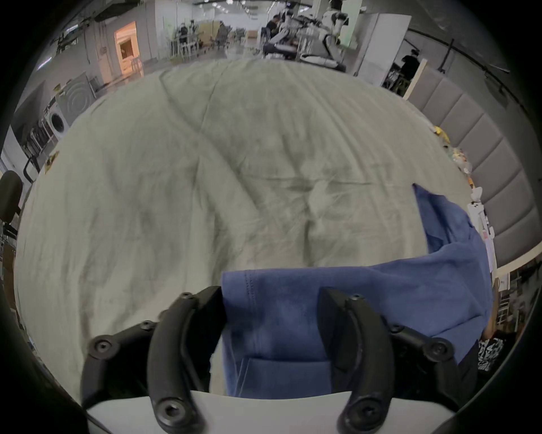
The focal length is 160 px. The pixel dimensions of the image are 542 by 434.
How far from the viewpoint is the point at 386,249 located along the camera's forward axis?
0.132 meters

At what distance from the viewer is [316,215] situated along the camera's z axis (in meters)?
0.139

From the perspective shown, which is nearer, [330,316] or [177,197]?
[330,316]

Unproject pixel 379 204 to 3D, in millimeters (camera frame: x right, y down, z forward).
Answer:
(124, -16, 157)

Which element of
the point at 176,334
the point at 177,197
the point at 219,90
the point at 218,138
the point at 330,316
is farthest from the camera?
the point at 219,90

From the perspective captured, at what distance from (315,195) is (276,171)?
45mm

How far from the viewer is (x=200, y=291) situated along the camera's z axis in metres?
0.099

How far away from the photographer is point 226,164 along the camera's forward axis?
152 mm

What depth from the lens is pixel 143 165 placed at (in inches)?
5.53

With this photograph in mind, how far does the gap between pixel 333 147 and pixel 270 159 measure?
0.092 meters

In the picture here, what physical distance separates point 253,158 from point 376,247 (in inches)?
6.04

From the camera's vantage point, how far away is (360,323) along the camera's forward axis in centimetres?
6.5

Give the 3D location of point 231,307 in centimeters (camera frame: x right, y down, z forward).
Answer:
(-3.2, 7.2, 11.4)

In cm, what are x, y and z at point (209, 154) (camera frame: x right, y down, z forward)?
(-6.6, -6.8, 15.5)

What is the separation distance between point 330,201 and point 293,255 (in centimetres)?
6.5

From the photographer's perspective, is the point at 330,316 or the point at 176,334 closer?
the point at 176,334

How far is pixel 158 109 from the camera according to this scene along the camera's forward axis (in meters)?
0.200

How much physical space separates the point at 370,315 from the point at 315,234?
0.250ft

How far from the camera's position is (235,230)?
123 millimetres

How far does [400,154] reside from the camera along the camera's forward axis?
0.220m

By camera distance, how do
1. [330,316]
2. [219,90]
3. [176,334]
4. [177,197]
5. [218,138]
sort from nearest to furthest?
1. [176,334]
2. [330,316]
3. [177,197]
4. [218,138]
5. [219,90]

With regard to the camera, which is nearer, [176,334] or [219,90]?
[176,334]

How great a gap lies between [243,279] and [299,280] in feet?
0.148
